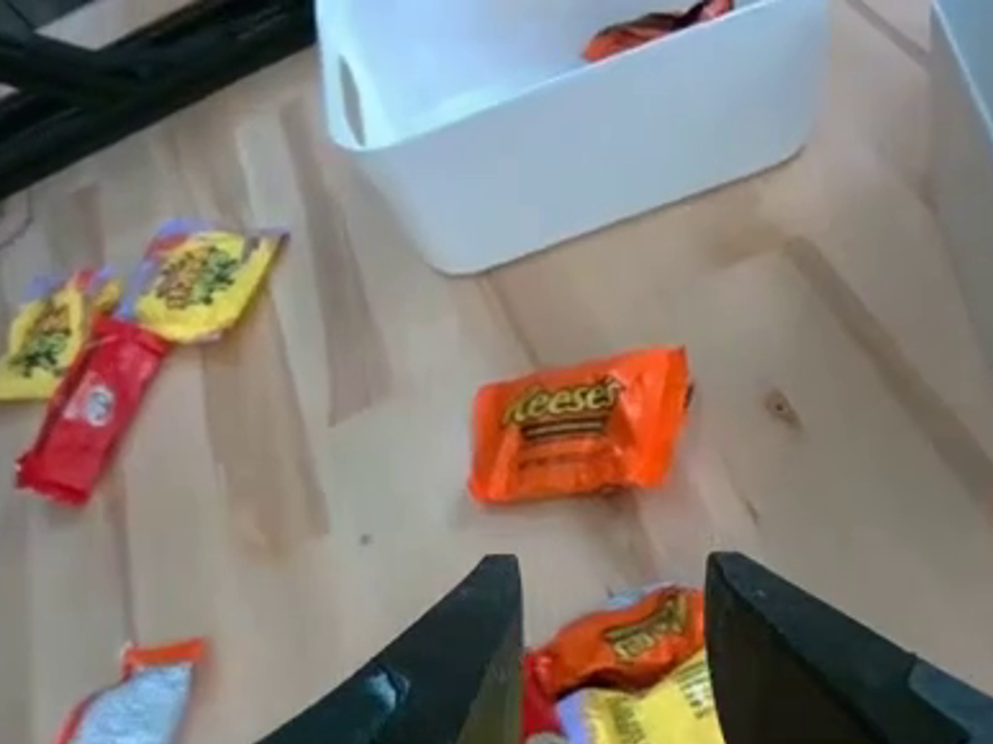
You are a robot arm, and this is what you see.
Prompt: Seen through the back of a slide of this image, which side holds the yellow candy packet @ 50,329, right or left?
Response: Right.

Prompt: In image terms, which way, left or right, should the gripper shift to go from the yellow candy packet @ 50,329 over to the orange candy @ 578,424?
Response: Right.

